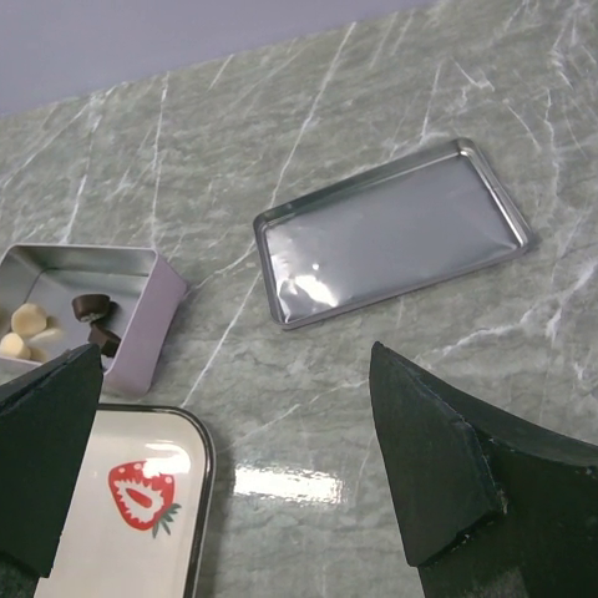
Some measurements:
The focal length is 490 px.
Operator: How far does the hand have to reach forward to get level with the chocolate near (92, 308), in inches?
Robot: 7.5 in
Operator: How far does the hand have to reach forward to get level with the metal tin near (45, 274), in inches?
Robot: 10.4 in
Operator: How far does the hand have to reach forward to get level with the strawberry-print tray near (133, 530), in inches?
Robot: 0.4 in
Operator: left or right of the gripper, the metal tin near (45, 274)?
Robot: Left
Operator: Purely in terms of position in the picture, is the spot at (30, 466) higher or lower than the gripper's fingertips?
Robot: Lower
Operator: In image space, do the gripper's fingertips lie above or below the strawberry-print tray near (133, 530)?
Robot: Above
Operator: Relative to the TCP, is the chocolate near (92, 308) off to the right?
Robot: No
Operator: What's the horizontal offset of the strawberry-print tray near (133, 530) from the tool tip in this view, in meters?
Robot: Left: 0.076 m
